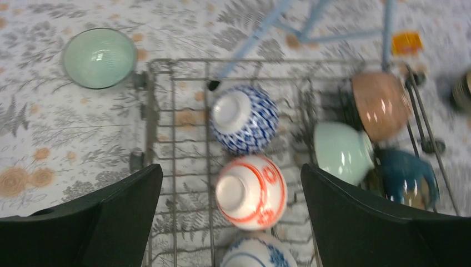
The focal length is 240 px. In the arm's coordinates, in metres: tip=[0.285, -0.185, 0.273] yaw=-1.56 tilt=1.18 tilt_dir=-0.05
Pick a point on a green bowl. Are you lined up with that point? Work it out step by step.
Green bowl: at (100, 52)
Going straight down, the gripper lands at: (215, 191)
Offset right in the image ≈ -0.199 m
Offset up in the image ≈ 0.229 m
Image right, in the arm's axes = (cos(yaw), sin(yaw)) = (cos(-1.56), sin(-1.56)) = (0.011, -1.000)
Image up, in the arm's axes = (-sin(yaw), cos(yaw)) = (1.000, 0.011)
Move = offset right · image right + offset up · image up = -0.199 · (0.011, -1.000) + 0.229 · (1.000, 0.011) = (0.227, 0.202) m
Goal = tip + move = (0.285, -0.185) + (0.227, 0.202) = (0.512, 0.017) m
Length of the move = √(0.227² + 0.202²) = 0.304 m
Lined up (within 0.02 m)? 0.304 ≥ 0.02, so no
